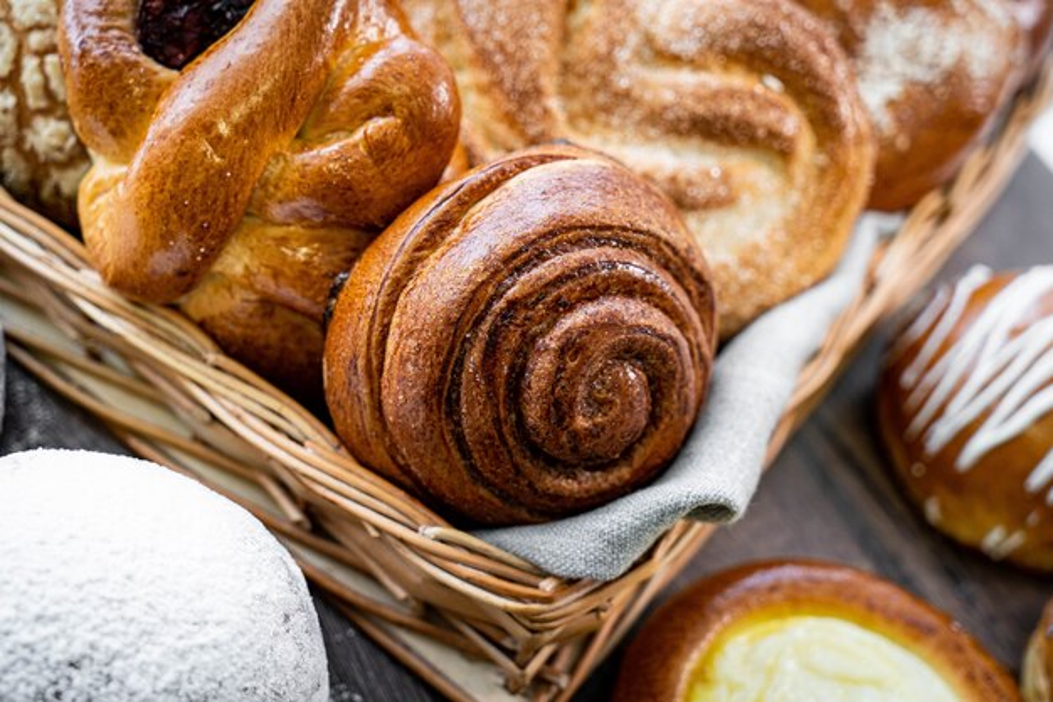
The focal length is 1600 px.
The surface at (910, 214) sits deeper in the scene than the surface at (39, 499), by 19.0 centimetres.
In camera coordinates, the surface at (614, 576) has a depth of 39.6 centimetres.
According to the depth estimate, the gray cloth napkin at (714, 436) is 42.5 centimetres from the camera.
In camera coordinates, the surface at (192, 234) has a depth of 40.3 centimetres.
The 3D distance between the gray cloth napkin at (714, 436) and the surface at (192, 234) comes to 14.6 centimetres.
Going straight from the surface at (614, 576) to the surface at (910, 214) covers 21.3 centimetres.
